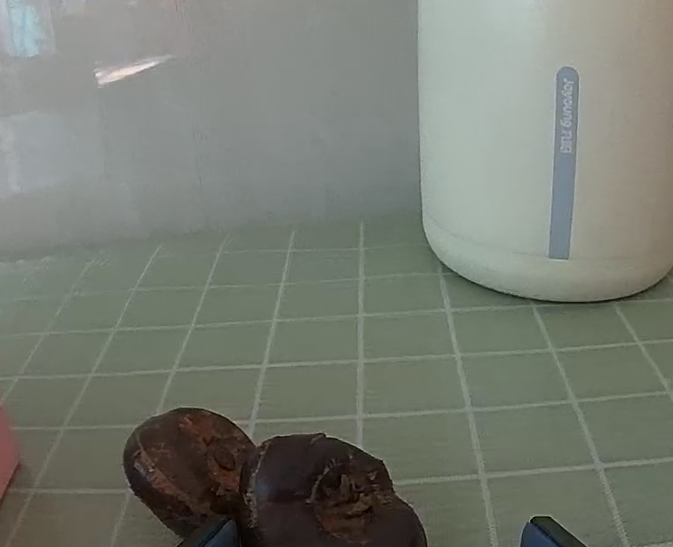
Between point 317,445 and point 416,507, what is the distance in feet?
0.14

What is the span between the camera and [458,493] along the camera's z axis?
0.601ft

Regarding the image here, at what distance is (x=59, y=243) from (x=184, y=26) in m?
0.17

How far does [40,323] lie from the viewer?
11.83 inches

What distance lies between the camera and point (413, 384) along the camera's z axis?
0.766 ft

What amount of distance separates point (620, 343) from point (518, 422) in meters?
0.07

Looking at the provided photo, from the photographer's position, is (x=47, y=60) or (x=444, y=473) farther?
(x=47, y=60)

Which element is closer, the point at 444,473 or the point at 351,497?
the point at 351,497

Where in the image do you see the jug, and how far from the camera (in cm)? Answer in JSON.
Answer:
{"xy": [559, 50], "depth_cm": 23.0}

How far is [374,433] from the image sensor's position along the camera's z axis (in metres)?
0.21

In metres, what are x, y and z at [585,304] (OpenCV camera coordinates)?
(0.107, 0.011, 0.273)

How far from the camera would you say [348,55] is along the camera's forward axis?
36.2 centimetres

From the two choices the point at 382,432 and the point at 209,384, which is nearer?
the point at 382,432

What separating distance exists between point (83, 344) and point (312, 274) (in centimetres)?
11.2

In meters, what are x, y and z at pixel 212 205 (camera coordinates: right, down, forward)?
(-0.076, -0.043, 0.405)

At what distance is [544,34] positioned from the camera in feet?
0.76

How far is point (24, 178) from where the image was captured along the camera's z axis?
402mm

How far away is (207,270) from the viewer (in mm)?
333
